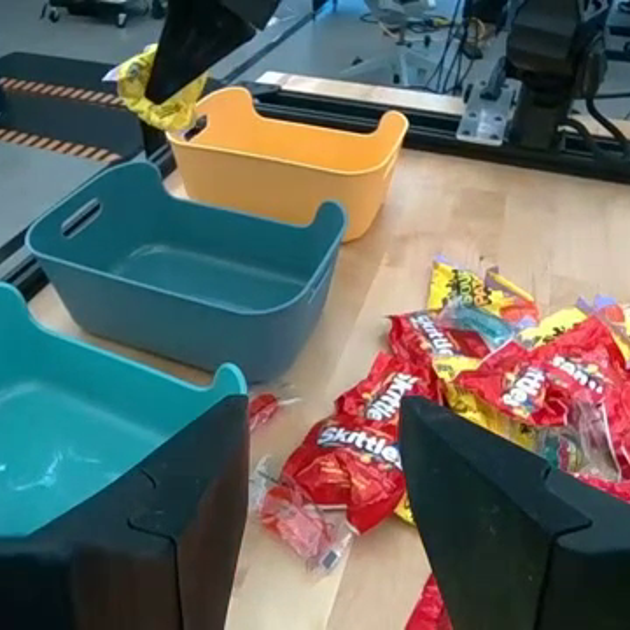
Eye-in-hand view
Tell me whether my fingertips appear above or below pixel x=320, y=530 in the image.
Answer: In the image, the fingertips are above pixel x=320, y=530.
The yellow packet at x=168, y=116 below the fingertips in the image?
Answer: No.
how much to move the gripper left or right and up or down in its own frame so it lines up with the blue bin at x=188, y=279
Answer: The in-plane displacement from the gripper axis to the blue bin at x=188, y=279 amounts to 92 mm to the left and 73 mm down.
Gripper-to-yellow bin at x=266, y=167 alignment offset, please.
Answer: Move the gripper 26 mm to the left and 15 mm up.
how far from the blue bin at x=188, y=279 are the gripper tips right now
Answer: Close to 377 mm.
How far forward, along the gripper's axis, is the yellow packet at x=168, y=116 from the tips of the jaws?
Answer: Close to 263 mm.
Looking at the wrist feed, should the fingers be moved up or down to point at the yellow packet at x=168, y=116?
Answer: It's up.
